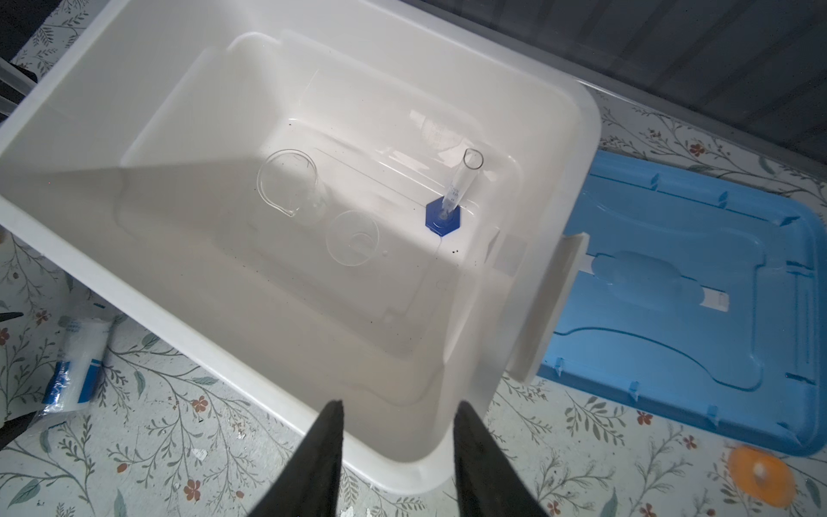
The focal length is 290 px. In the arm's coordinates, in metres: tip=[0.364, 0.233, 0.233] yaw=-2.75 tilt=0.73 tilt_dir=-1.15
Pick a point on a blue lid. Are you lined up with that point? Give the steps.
Blue lid: at (687, 332)
Where the gripper would land if lowered straight down: (401, 361)
Error right in the image ≈ 0.297 m
Error up in the image ≈ 0.023 m
Image right, in the arm's axes = (cos(yaw), sin(yaw)) = (cos(-2.75), sin(-2.75)) = (-0.924, -0.382)
Image up, in the arm's axes = (-sin(yaw), cos(yaw)) = (0.382, -0.924)
Move = error right * image right + error up * image up = 0.297 * (-0.924, -0.382) + 0.023 * (0.382, -0.924) = (-0.266, -0.135) m
Goal = tip + move = (0.364, 0.233) + (-0.266, -0.135) = (0.098, 0.098) m
Length of the move = sqrt((-0.266)^2 + (-0.135)^2) = 0.298 m
Lined up (within 0.02 m)? 0.298 >= 0.02, so no
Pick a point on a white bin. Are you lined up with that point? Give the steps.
White bin: at (188, 87)
Where the gripper would land if lowered straight down: (401, 361)
Error right in the image ≈ -0.184 m
Error up in the image ≈ 0.222 m
Image right, in the arm's axes = (cos(yaw), sin(yaw)) = (cos(-2.75), sin(-2.75)) = (-0.924, -0.382)
Image up, in the arm's axes = (-sin(yaw), cos(yaw)) = (0.382, -0.924)
Move = error right * image right + error up * image up = -0.184 * (-0.924, -0.382) + 0.222 * (0.382, -0.924) = (0.255, -0.135) m
Goal = tip + move = (0.364, 0.233) + (0.255, -0.135) = (0.619, 0.098) m
Length of the move = sqrt(0.255^2 + (-0.135)^2) = 0.289 m
Lined up (within 0.02 m)? 0.289 >= 0.02, so no
